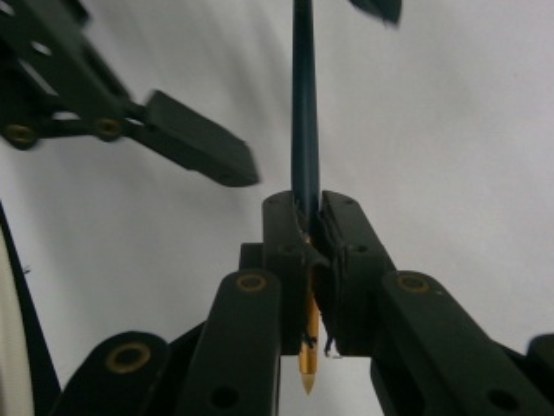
Give me the range from the camera to the surface at (54, 264). Use centimeters. Roughly is fine.
Answer:
17 centimeters
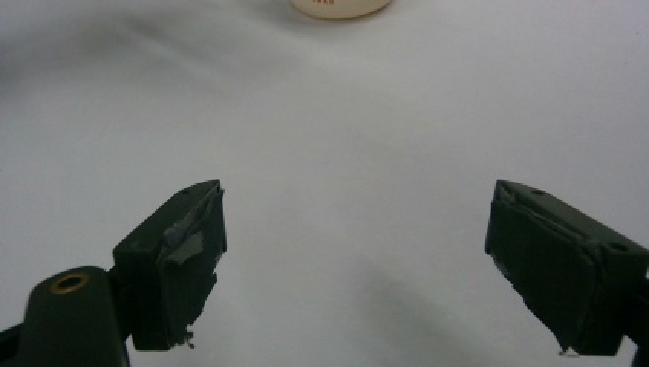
Give me the range from the camera to the surface at (384, 188). Use centimeters. Roughly is fine.
Answer:
18 centimeters
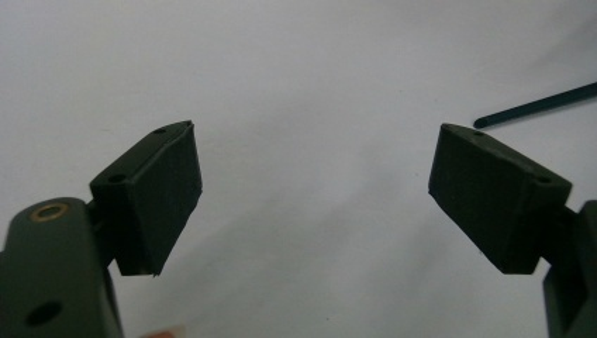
Give me the range from the camera to the surface at (335, 59). Use centimeters. Roughly is fine.
Answer:
18 centimeters
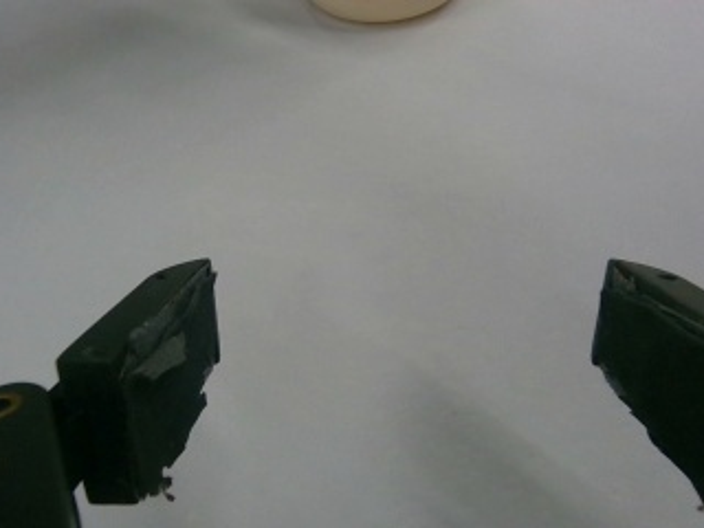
Give me the range from the camera to the surface at (355, 438). Use centimeters. Roughly is fine.
Answer:
14 centimeters
